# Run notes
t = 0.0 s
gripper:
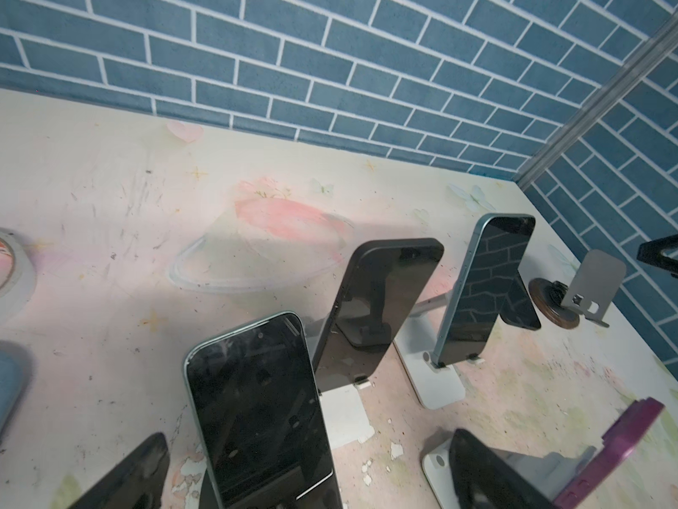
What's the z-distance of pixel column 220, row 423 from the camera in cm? approx. 13.4 centimeters
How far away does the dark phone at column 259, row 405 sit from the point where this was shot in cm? approx. 14.7 centimeters
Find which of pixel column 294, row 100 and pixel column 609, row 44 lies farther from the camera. pixel column 609, row 44
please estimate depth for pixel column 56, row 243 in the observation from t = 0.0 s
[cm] approx. 26.2 centimeters
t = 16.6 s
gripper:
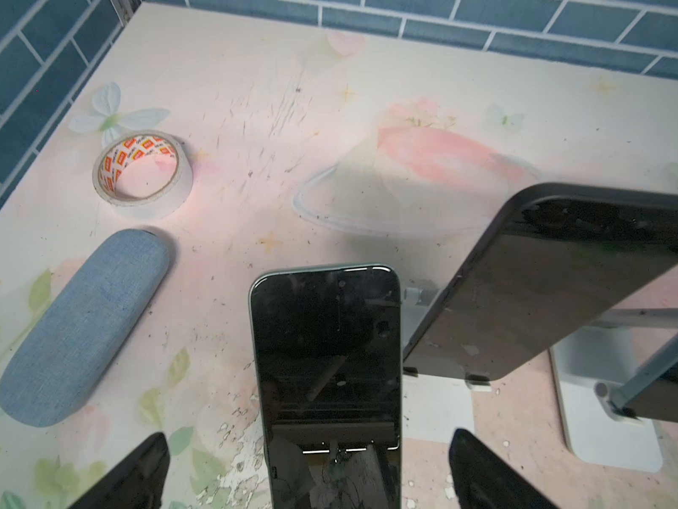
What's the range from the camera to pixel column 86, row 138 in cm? approx. 31.7 centimeters
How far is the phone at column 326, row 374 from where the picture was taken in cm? approx. 13.1 centimeters
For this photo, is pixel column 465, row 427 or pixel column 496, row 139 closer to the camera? pixel column 465, row 427
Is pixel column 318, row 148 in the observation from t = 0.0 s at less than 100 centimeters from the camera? yes
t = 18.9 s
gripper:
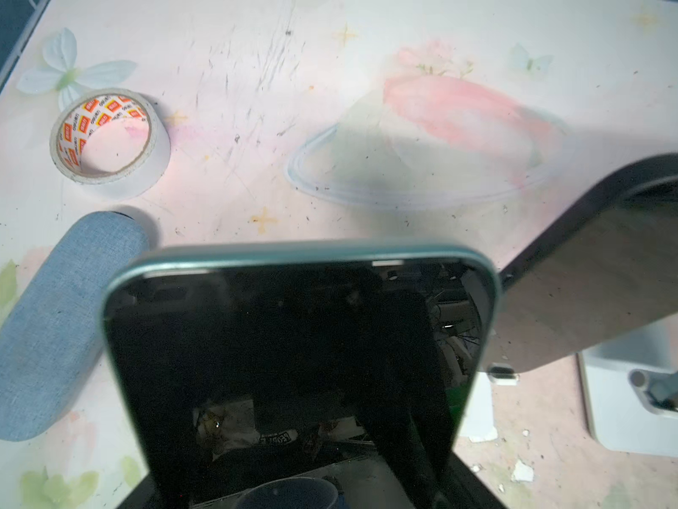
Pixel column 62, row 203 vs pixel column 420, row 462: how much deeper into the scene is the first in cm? approx. 15.7 centimeters
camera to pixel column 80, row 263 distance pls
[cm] approx. 19.0 centimeters
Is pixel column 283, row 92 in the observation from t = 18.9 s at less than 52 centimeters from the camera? yes
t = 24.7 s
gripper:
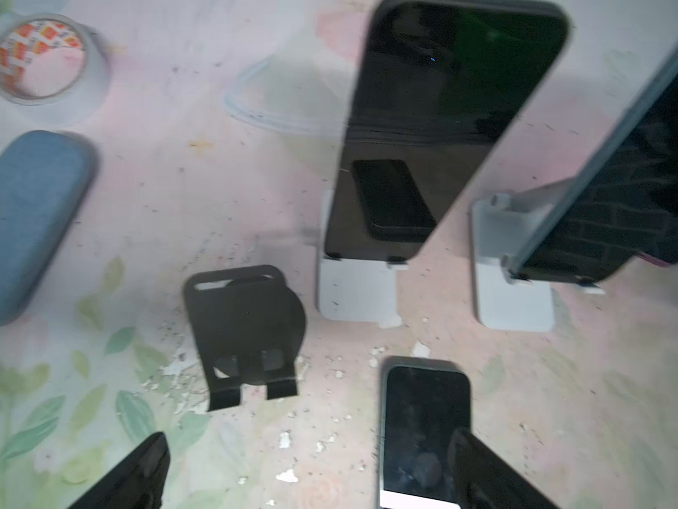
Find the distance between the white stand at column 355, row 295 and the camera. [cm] approx. 24.5 centimeters
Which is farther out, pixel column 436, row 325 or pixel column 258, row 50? pixel column 258, row 50
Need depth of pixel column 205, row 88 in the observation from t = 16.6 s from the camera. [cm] approx. 36.9 centimeters
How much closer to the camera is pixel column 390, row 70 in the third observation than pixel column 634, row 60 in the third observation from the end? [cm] 14.6 centimeters
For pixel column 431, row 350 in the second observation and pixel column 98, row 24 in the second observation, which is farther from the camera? pixel column 98, row 24 in the second observation
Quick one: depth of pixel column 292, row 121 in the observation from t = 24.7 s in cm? approx. 28.9 centimeters
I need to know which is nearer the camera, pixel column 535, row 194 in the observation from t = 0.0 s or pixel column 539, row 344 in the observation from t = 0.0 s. pixel column 539, row 344 in the observation from t = 0.0 s
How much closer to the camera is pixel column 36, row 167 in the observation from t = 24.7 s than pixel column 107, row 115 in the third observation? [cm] 5.3 centimeters
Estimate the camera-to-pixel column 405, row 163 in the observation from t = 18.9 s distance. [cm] approx. 28.5 centimeters
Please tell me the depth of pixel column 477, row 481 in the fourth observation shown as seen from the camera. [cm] approx. 7.6 centimeters
